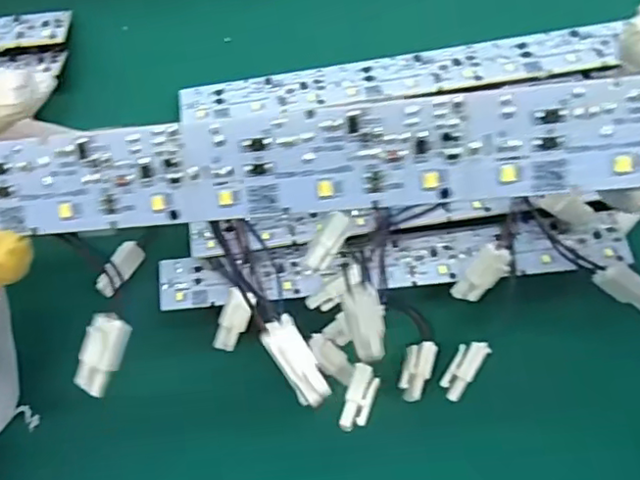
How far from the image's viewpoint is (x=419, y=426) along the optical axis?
348 mm

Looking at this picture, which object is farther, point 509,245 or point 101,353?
point 509,245

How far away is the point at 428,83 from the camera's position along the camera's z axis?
0.269 metres

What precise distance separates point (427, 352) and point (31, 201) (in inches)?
7.21

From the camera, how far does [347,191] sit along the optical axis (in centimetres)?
14.7

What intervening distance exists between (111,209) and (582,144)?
0.356ft

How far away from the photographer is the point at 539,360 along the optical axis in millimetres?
347

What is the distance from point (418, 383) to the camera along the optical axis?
265 mm

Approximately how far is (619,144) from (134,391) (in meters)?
0.241

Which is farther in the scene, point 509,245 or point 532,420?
point 532,420

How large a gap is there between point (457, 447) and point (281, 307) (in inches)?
6.28

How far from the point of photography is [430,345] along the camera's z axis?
27.2 centimetres

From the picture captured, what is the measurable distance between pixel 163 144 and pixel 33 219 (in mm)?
39

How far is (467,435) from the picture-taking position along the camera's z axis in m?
0.347

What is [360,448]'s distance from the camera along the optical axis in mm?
340

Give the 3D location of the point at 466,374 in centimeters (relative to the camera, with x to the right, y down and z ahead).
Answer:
(5.7, 5.5, 25.9)

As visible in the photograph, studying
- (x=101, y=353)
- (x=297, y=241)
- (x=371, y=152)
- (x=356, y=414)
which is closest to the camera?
(x=371, y=152)

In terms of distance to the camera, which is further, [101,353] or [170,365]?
[170,365]

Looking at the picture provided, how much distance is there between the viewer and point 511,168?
0.488 ft

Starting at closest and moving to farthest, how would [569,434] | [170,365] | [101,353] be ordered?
[101,353]
[170,365]
[569,434]

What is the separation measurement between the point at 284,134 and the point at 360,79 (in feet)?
0.449

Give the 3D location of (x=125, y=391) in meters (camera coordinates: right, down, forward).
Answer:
(-0.100, 0.079, 0.297)

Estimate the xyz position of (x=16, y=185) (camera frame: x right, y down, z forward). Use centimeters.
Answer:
(-7.5, -1.4, 14.0)
